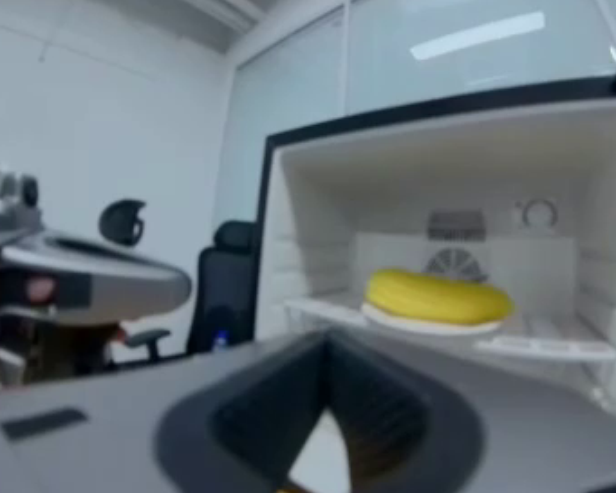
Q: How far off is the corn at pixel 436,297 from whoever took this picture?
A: 25.7 cm
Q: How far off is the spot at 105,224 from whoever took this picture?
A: 90.2 cm
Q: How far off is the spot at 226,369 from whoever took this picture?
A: 7.8 cm
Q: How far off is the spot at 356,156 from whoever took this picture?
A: 29.0 cm
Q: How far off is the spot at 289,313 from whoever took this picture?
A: 35.4 cm
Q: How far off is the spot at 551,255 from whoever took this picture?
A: 28.4 cm
